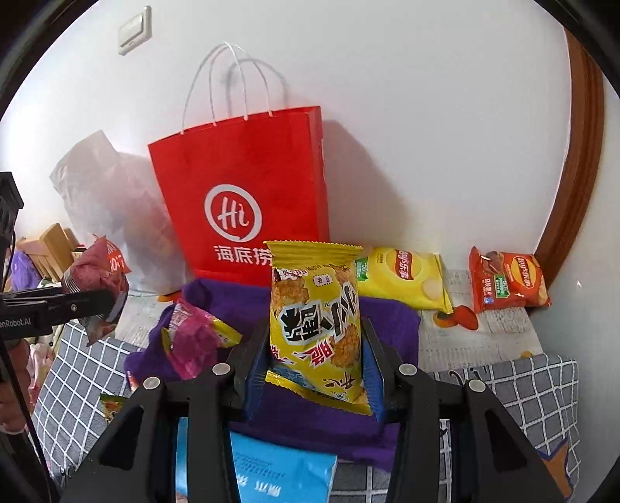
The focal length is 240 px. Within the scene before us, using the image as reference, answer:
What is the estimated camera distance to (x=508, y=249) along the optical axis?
0.366m

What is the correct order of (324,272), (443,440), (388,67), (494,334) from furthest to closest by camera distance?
1. (494,334)
2. (388,67)
3. (443,440)
4. (324,272)

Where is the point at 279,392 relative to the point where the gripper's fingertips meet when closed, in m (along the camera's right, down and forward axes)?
(-0.042, 0.115, 0.121)

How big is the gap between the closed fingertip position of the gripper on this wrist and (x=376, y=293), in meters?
0.221

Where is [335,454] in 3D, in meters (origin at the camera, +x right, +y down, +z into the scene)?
(0.019, 0.173, 0.166)

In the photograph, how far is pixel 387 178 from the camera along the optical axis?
337 mm

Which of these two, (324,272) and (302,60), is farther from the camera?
(302,60)

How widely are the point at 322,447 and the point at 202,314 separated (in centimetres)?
21.0

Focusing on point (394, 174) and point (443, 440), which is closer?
point (443, 440)

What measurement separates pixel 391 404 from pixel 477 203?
0.393m

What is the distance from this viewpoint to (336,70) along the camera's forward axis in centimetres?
24.2

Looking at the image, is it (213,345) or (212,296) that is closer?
(213,345)

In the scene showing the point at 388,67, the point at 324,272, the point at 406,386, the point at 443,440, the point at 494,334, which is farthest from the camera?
the point at 494,334

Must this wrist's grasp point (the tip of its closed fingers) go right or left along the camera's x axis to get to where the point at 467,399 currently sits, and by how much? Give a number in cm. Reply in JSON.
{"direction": "right", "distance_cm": 5.0}

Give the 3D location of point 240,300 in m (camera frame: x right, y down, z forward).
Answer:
(-0.117, 0.058, 0.360)

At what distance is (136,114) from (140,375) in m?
0.439

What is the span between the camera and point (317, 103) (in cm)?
27.7

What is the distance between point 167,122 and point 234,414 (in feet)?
1.435

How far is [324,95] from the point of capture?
26.9 cm

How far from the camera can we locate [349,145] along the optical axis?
1.027ft

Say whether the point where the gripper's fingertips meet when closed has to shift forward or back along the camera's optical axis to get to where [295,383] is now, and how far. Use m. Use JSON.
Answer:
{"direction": "back", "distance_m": 0.035}

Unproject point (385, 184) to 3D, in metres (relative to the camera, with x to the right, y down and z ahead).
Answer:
(0.109, -0.122, 0.343)

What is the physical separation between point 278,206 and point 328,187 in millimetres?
124

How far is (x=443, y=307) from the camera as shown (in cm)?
31.8

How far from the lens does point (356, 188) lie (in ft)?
1.165

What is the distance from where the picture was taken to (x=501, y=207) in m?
0.320

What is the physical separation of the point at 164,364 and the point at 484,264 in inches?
20.67
